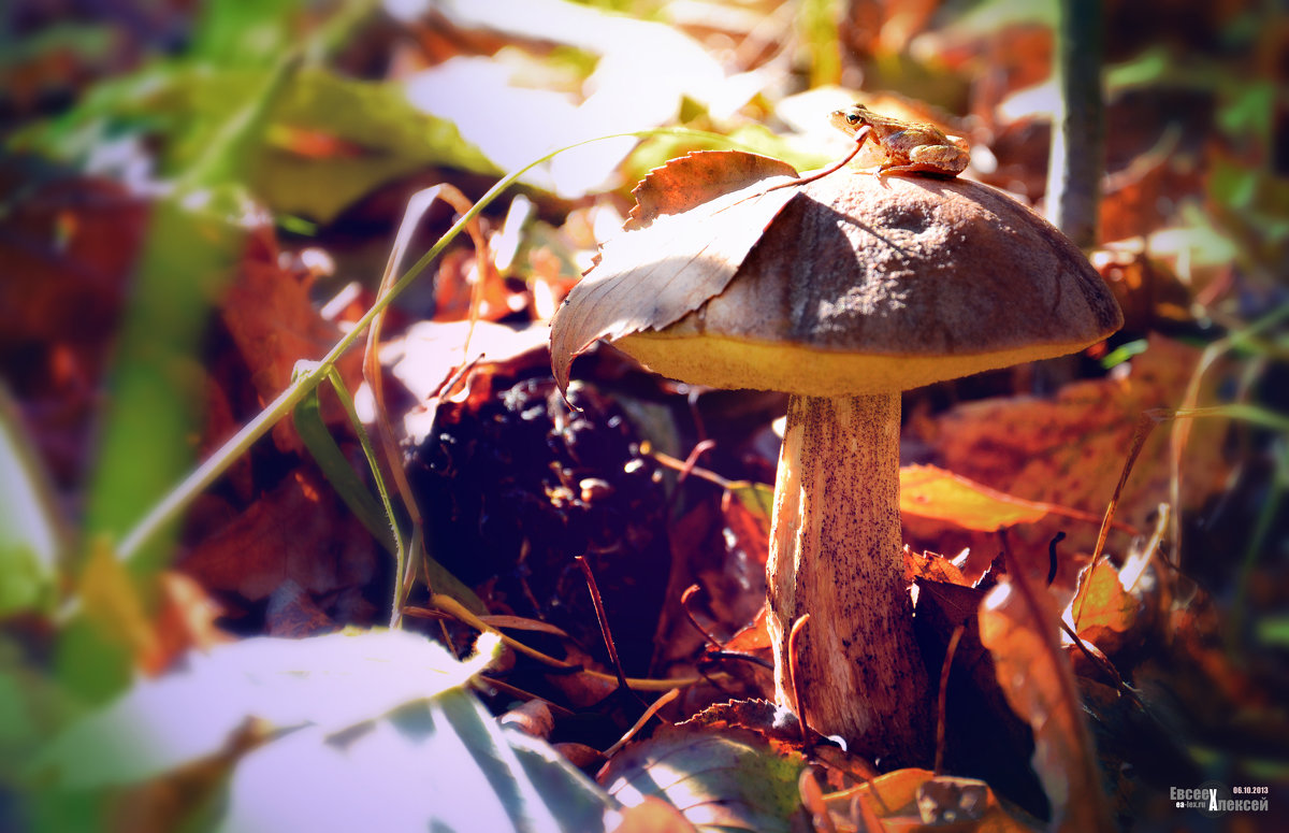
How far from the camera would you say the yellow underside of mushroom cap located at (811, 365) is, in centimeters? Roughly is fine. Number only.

13

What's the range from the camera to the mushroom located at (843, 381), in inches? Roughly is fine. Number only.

5

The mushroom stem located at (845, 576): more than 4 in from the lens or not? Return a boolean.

True

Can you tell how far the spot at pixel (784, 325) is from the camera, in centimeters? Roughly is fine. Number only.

12

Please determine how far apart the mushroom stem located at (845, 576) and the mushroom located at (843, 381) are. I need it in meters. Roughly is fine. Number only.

0.04

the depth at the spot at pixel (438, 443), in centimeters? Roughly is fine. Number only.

19

